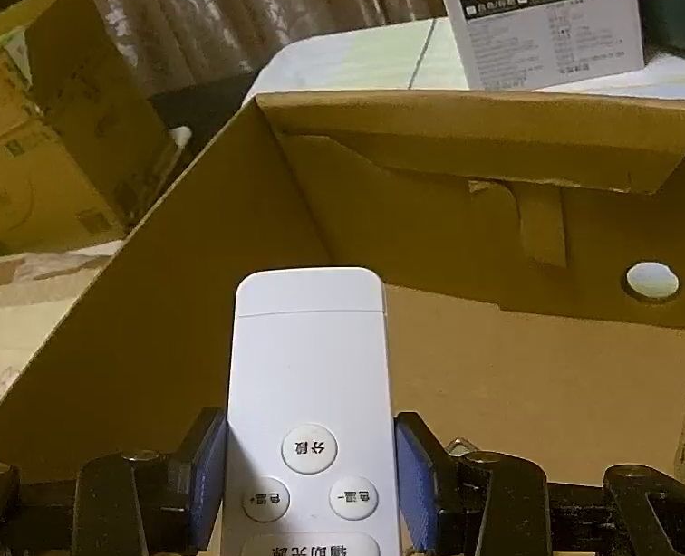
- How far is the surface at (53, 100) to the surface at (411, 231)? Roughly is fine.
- ~32 inches
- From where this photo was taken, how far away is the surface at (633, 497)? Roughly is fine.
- ~3 inches
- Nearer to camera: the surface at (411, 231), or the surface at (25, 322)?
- the surface at (411, 231)
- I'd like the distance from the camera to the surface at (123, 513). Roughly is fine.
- ~3 inches
